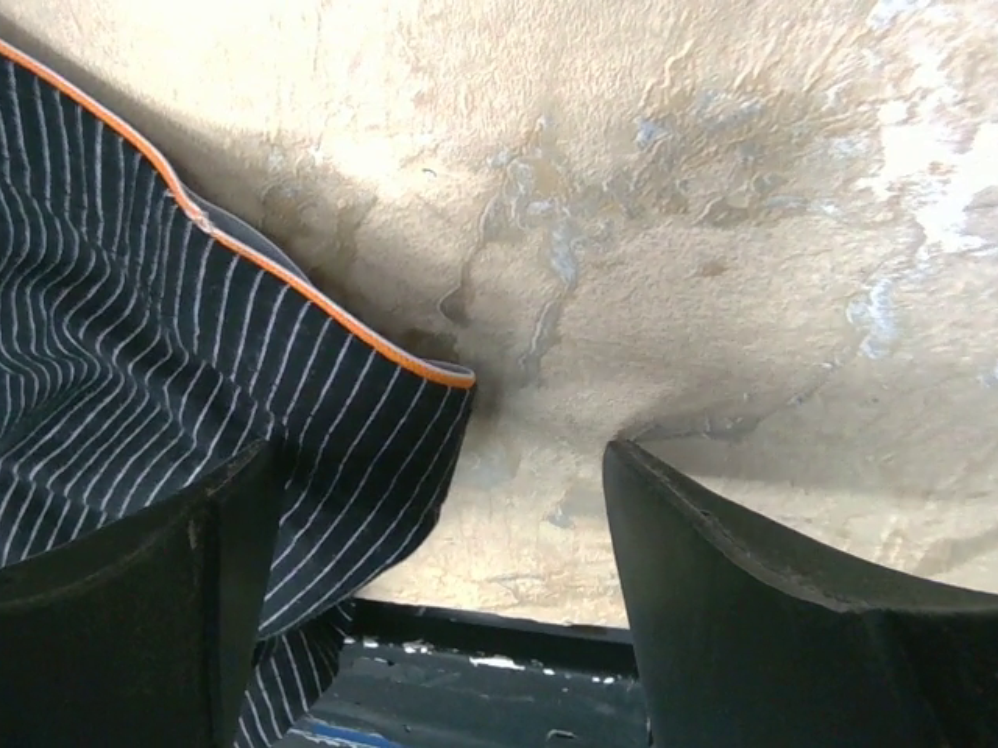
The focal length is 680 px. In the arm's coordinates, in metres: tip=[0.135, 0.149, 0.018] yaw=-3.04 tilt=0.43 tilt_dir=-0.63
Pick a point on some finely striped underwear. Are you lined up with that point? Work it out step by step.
Finely striped underwear: pixel (55, 334)
Going straight down, the gripper lands at: (443, 454)
Offset right in the image ~ -0.096 m
Offset up in the image ~ 0.017 m
Image right, in the arm's axes = (cos(yaw), sin(yaw)) = (cos(-3.04), sin(-3.04)) = (-0.995, -0.101)
Image up, in the arm's axes = (-sin(yaw), cos(yaw)) = (0.101, -0.995)
Move = offset right * image right + offset up * image up = -0.096 * (-0.995, -0.101) + 0.017 * (0.101, -0.995) = (0.097, -0.007) m
New position = tip + move = (0.135, 0.149) + (0.097, -0.007) = (0.232, 0.142) m
Distance to move = sqrt(0.097**2 + (-0.007)**2) = 0.097 m
Lined up (within 0.02 m)? 0.097 >= 0.02, so no
